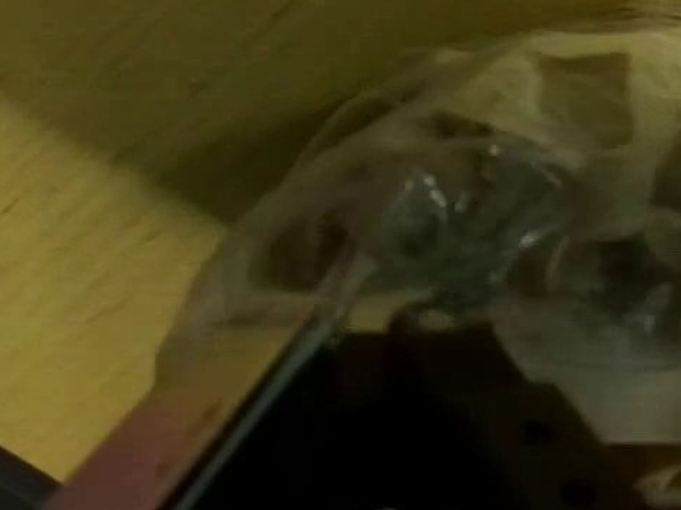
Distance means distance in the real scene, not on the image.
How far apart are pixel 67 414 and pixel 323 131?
170mm

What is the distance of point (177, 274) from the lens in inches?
14.61

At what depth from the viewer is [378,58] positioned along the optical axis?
0.313 meters

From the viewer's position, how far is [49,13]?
0.316 metres

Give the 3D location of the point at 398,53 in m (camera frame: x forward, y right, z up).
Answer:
(0.311, 0.018, 0.061)

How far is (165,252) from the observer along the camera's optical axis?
36.6cm

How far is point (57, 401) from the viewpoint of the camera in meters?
0.415

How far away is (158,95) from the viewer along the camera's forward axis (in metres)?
0.329

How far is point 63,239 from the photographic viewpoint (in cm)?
36.7

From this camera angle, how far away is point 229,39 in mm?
314

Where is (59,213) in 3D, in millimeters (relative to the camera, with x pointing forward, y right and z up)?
(360, -93, 14)

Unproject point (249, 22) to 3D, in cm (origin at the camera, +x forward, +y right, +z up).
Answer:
(31.0, -2.7, 7.0)

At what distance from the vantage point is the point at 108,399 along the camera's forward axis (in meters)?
0.412
